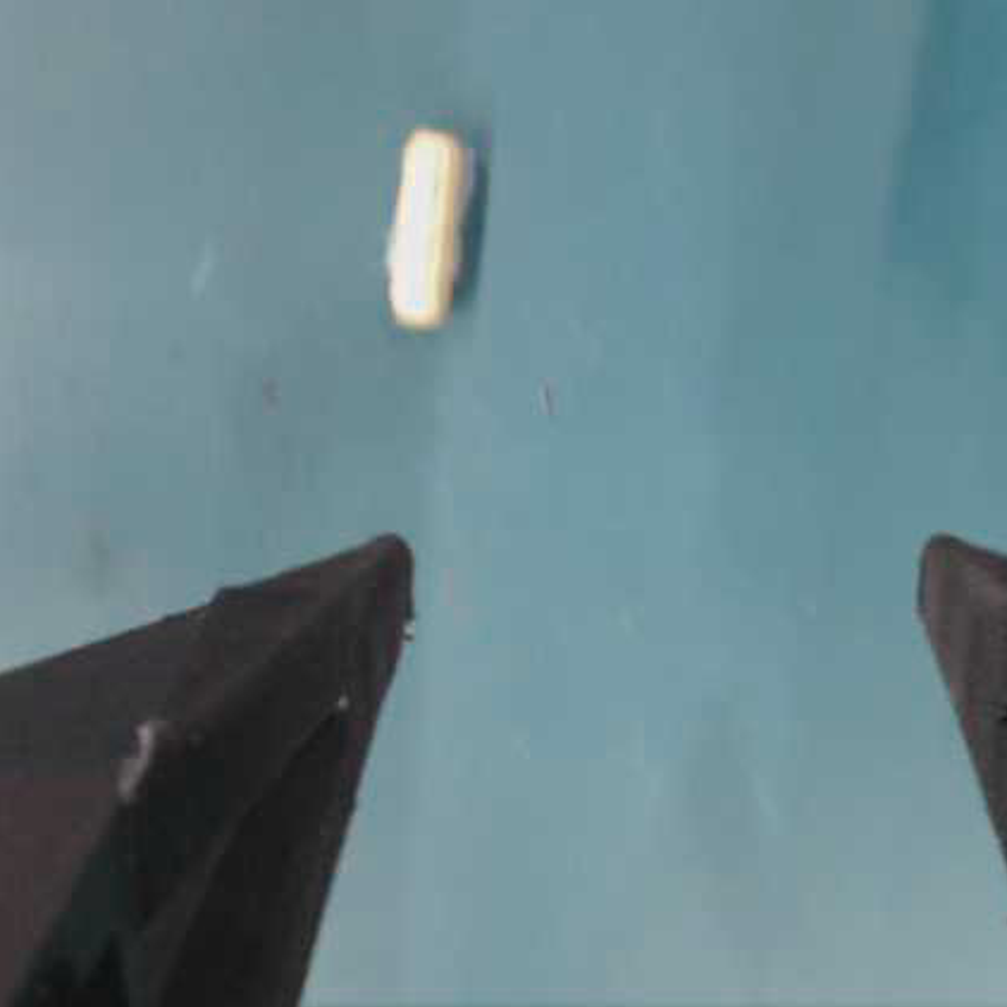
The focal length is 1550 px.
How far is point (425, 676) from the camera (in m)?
0.231
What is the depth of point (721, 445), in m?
0.226
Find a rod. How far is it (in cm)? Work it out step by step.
Position in the image: (428, 227)
Edges: (413, 330), (443, 129)
Size in pixels = sqrt((443 - 413)^2 + (330 - 129)^2) = 203 px
True size ≈ 2.8 cm
Depth = focal length * true size / size in pixels = 1550 * 2.8 / 203 = 21.4 cm
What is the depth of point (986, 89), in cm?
22.0
